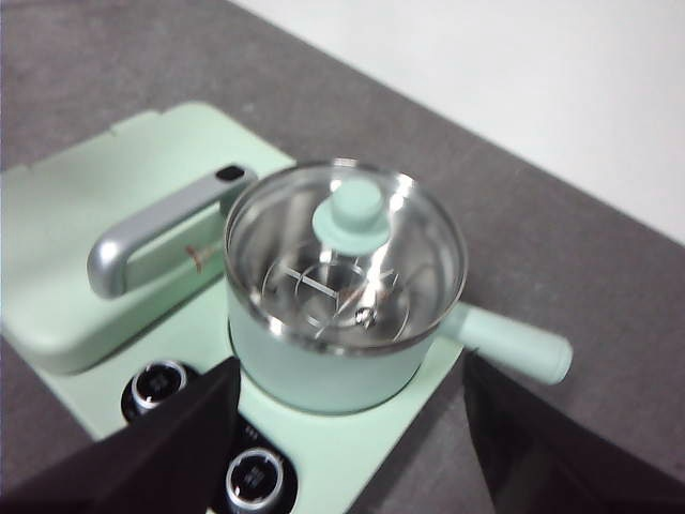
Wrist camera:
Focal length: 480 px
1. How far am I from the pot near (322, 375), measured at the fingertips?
~16.9 centimeters
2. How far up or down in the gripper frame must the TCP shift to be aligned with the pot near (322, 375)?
down by 9.8 centimeters
